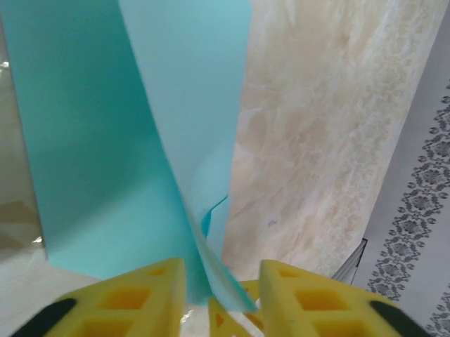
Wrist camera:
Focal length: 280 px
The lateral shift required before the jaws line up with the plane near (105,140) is 4.0 cm left.
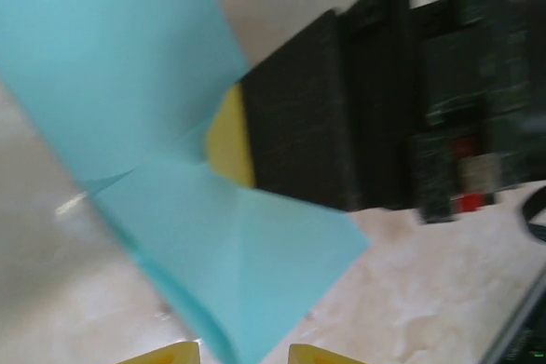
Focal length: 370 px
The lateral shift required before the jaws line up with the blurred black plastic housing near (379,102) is 3.6 cm right.
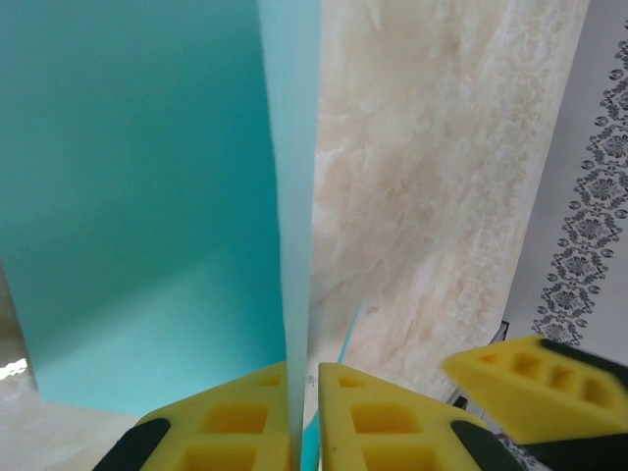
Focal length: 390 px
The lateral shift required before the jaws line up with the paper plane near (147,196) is 4.1 cm left.
